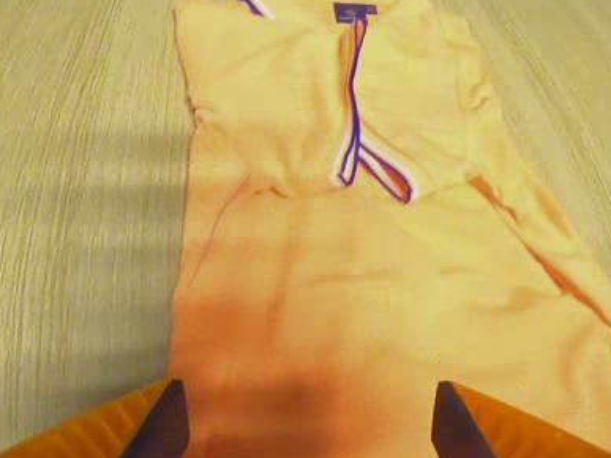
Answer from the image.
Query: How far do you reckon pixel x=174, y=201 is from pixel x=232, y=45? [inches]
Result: 6.1in
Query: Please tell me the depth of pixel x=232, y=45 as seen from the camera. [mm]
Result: 356mm
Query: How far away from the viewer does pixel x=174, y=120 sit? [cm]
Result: 32.3cm
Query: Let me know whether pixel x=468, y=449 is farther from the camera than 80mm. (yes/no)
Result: yes
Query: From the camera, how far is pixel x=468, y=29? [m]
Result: 0.407m
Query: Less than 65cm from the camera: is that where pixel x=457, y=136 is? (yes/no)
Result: yes
